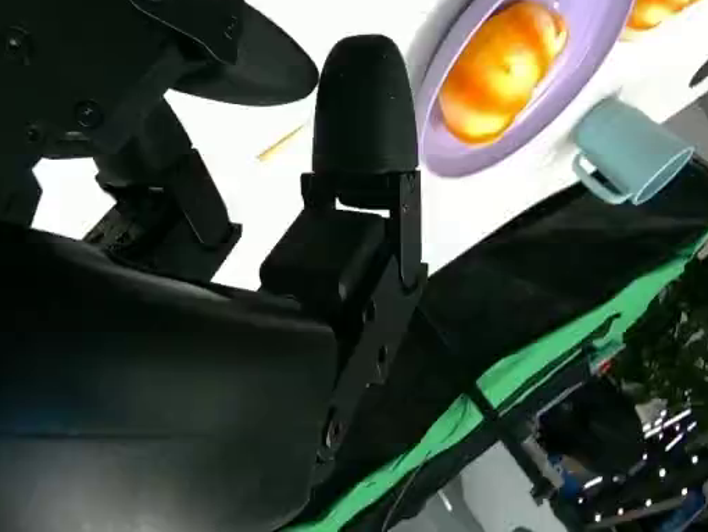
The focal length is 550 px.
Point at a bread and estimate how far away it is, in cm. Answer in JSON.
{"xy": [506, 68], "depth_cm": 33.2}
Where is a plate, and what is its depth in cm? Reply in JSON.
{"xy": [586, 3], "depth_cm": 38.0}
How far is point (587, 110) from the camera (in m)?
0.562
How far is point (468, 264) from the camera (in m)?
1.044
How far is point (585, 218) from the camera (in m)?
1.068
